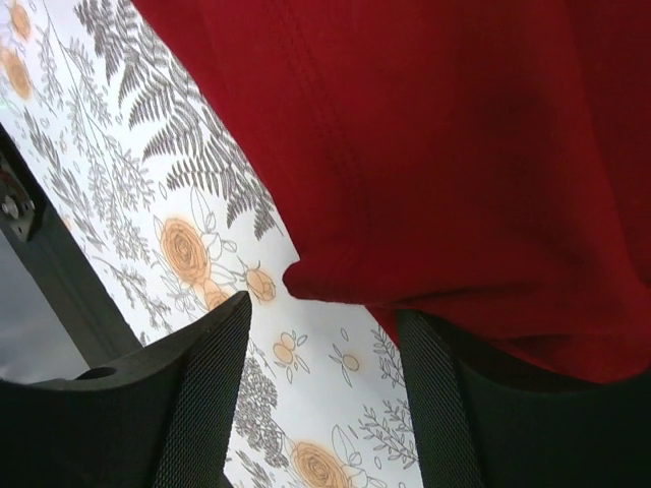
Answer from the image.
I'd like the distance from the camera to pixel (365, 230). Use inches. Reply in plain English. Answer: The range from the camera to pixel (365, 230) is 5.1 in.
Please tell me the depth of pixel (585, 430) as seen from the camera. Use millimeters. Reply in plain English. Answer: The distance between the lens and pixel (585, 430) is 45 mm.
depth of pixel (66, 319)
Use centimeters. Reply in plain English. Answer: Pixel (66, 319) sits 37.0 cm from the camera.
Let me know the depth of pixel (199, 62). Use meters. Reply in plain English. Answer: Along the camera's viewing axis, pixel (199, 62) is 0.144 m out.
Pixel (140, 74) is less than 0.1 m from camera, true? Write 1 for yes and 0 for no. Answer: 0
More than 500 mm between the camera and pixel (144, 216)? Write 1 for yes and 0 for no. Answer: 0
